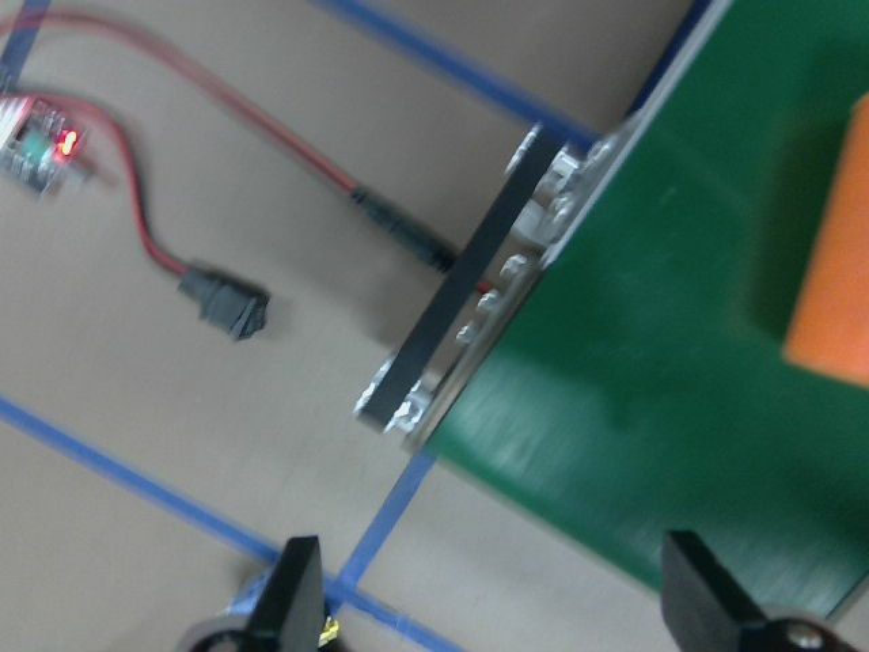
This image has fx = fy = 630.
### Looking down the gripper's axis, how far ahead of the tips is the plain orange cylinder? Use centimeters. Just the number.
4.3

### Tell me if the plain orange cylinder is further right than the fingers. Yes or no?
Yes

### Please tell me how far I should go up or down in the gripper frame to center on the plain orange cylinder. Use centimeters. Just the number. Positive means up.
5.1

